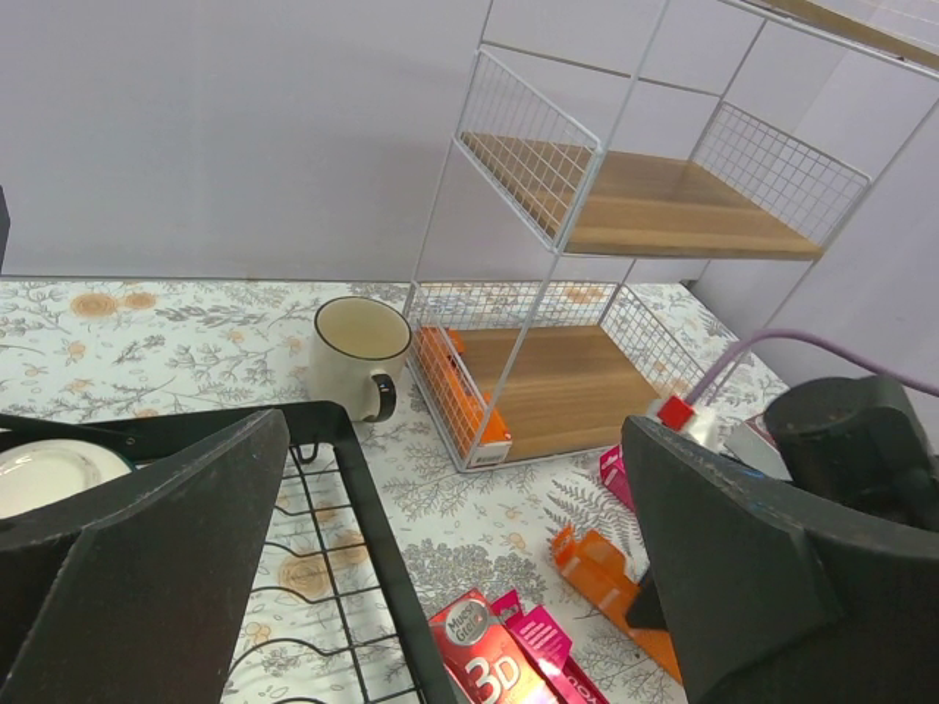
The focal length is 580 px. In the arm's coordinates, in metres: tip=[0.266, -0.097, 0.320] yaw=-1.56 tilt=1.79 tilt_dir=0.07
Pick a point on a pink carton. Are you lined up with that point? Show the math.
Pink carton: at (536, 631)
Going straight down, the gripper lands: below the picture
Gap right in the picture ≈ 0.137 m
Gap up in the picture ≈ 0.095 m
Picture right, in the arm's axes = (cos(yaw), sin(yaw)) = (cos(-1.56), sin(-1.56)) = (0.011, -1.000)
Picture up, in the arm's axes = (-sin(yaw), cos(yaw)) = (1.000, 0.011)
Move = gap right × picture right + gap up × picture up = 0.137 × (0.011, -1.000) + 0.095 × (1.000, 0.011) = (0.097, -0.136) m
New position = tip + move = (0.266, -0.097) + (0.097, -0.136) = (0.363, -0.233) m
Distance to move = √(0.097² + (-0.136)²) = 0.167 m
Lined up (within 0.02 m)? 0.167 ≥ 0.02, so no
